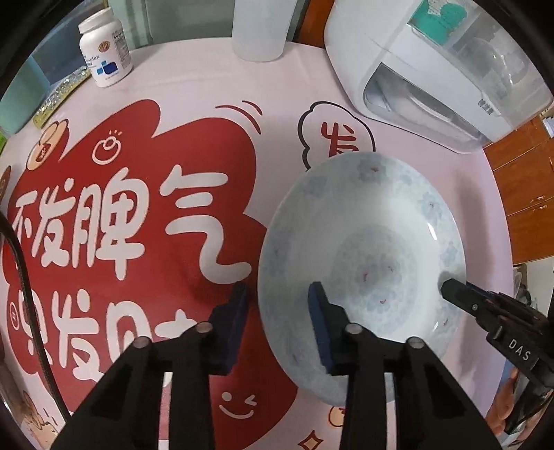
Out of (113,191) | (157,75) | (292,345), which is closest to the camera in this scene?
(292,345)

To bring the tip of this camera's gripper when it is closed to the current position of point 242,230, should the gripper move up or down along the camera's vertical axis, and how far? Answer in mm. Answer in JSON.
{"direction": "up", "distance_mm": 37}

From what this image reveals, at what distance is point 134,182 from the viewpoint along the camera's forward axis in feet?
0.424

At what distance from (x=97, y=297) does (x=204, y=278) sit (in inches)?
3.35

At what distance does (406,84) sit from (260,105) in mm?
131

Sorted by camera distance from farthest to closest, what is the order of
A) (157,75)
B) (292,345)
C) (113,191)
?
(157,75) → (113,191) → (292,345)

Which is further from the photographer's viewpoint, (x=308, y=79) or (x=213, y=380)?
(x=308, y=79)

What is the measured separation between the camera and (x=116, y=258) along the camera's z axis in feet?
0.381

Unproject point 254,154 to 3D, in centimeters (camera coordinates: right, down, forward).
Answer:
(-1.5, -5.9, 15.0)

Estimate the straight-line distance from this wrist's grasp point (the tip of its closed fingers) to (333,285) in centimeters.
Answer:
3.8

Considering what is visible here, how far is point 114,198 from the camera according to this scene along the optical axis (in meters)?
0.124

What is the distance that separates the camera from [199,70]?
163 mm

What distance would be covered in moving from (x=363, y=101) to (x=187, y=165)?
166 millimetres

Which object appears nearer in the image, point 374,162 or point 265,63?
point 374,162

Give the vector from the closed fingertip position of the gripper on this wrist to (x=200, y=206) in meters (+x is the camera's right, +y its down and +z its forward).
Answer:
(-0.049, -0.054, 0.004)

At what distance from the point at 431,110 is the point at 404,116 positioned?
0.108 ft

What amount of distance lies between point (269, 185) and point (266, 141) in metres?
0.039

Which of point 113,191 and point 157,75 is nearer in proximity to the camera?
point 113,191

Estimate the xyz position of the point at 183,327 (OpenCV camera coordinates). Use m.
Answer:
(-0.058, 0.058, 0.116)

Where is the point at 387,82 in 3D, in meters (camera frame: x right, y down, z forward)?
(0.101, -0.137, 0.135)

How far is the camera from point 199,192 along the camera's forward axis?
137 mm

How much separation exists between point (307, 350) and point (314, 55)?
0.313 m

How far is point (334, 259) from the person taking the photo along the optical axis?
0.443 feet

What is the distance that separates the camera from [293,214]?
11.9cm

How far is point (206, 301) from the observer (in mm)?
123

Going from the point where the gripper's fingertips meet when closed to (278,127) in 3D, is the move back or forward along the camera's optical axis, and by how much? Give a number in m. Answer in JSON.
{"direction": "forward", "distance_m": 0.029}

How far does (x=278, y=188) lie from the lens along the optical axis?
147 millimetres
